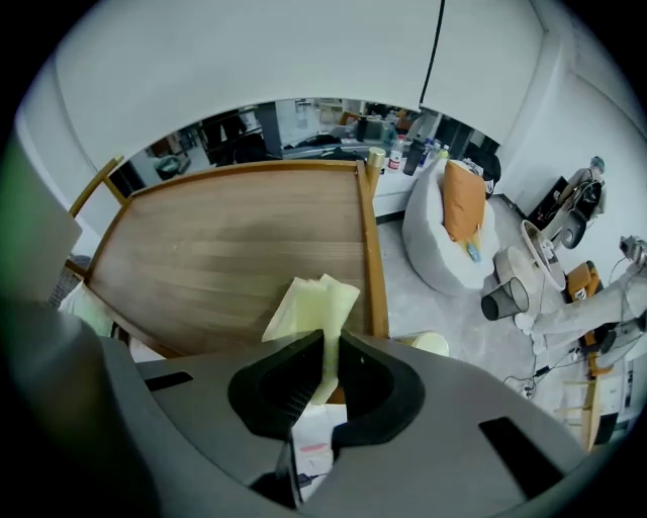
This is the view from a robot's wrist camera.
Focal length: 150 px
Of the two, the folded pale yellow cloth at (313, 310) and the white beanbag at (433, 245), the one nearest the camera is the folded pale yellow cloth.
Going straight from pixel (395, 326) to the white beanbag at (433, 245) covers 17.9 in.
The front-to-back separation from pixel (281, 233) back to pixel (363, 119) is 31.7 in.
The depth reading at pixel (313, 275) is 5.5 in.
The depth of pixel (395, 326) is 29.1 in.
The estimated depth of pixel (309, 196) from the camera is 7.7 in.
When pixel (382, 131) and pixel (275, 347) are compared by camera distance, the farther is pixel (382, 131).
